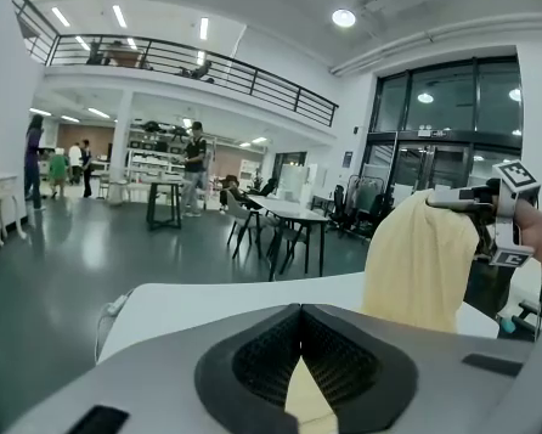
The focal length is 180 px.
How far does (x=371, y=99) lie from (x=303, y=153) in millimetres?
3156

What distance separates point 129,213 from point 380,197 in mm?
5042

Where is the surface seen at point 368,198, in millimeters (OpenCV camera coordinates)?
(2280, -430, 3906)

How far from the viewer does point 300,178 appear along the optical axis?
599.6 cm

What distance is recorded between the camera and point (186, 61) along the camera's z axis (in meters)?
3.575

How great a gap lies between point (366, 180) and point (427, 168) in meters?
1.434

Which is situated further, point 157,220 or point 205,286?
point 157,220

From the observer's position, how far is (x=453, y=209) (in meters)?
0.202

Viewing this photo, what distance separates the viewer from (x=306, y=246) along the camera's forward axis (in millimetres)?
2083

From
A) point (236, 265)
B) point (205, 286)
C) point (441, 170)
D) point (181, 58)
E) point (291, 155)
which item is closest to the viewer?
point (205, 286)

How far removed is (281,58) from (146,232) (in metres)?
5.245

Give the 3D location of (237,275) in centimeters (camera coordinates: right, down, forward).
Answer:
(-36.8, 62.7, 194.7)

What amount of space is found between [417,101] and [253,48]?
4360mm

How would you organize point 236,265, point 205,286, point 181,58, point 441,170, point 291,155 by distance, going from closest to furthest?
point 205,286 → point 236,265 → point 441,170 → point 181,58 → point 291,155

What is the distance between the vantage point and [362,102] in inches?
160.87

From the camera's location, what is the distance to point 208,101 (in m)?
3.722

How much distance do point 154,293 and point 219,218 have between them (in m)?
3.613

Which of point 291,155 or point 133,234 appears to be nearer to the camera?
point 133,234

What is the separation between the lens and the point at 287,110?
431.0 centimetres

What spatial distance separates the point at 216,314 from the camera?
426 mm

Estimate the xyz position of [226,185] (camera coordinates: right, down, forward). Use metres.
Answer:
(-1.244, -0.874, 5.091)

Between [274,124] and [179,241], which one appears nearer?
[179,241]

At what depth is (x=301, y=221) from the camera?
1.804 metres
